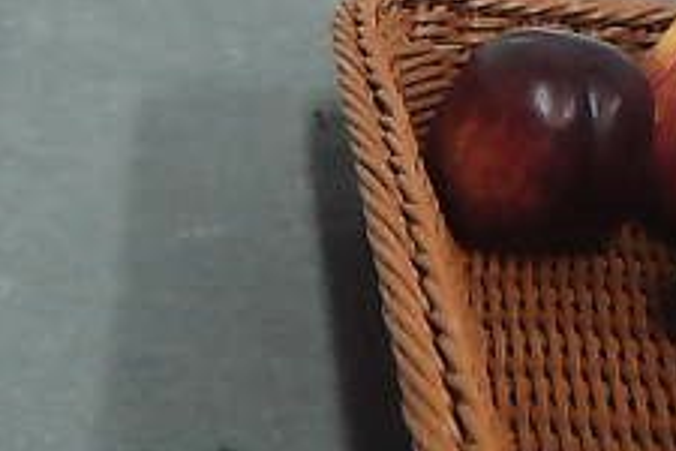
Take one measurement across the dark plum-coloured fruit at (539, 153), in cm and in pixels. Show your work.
Physical size: about 6.2 cm
Edges: (539, 31), (539, 248)
Apparent size = 248 - 31 = 217 px
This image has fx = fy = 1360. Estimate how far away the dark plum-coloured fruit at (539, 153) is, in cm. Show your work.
Distance = focal length * physical size / apparent size = 1360 * 6.2 / 217 = 38.9 cm
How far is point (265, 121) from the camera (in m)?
0.481
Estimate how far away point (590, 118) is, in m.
0.377
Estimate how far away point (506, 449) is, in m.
0.324
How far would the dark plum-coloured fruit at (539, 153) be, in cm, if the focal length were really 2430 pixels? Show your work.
Distance = focal length * physical size / apparent size = 2430 * 6.2 / 217 = 69.4 cm
